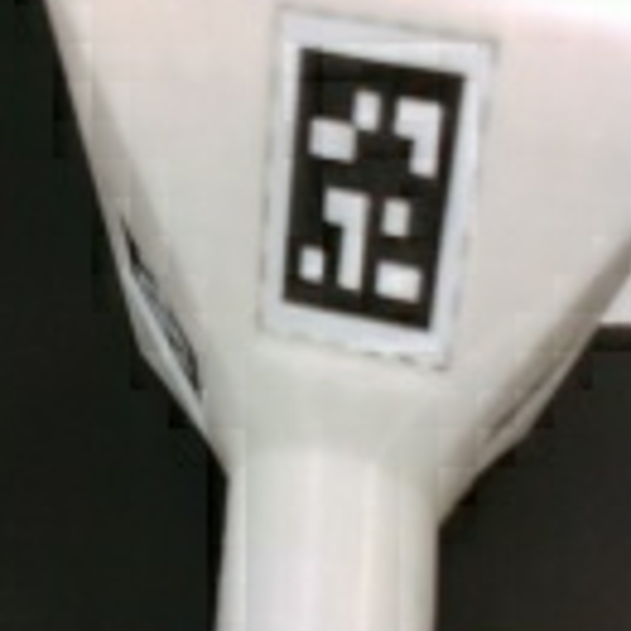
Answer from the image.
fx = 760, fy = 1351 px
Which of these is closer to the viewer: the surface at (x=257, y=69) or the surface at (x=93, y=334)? surface at (x=257, y=69)
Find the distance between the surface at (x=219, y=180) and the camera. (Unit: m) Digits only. 0.097
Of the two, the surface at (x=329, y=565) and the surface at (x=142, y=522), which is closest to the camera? surface at (x=329, y=565)
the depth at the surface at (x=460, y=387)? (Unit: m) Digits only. 0.104
